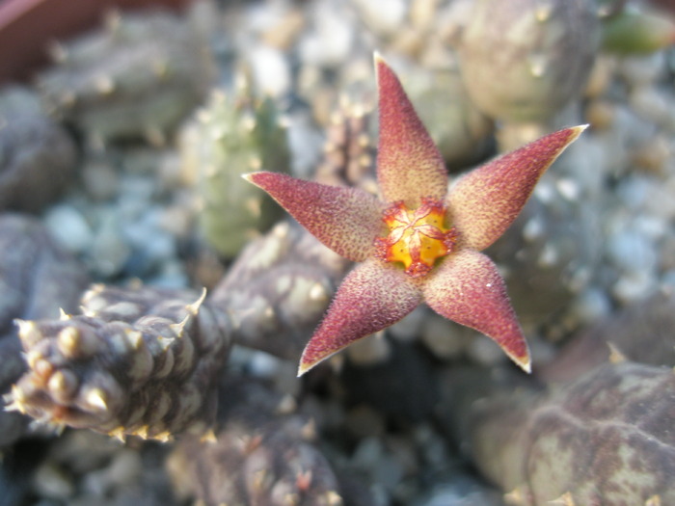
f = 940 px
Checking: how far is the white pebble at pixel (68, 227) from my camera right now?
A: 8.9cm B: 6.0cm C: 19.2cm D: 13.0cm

A

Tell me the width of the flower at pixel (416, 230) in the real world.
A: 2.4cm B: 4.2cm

A

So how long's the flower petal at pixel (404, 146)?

1.0cm

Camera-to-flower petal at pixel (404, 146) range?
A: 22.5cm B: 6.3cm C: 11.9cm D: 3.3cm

B

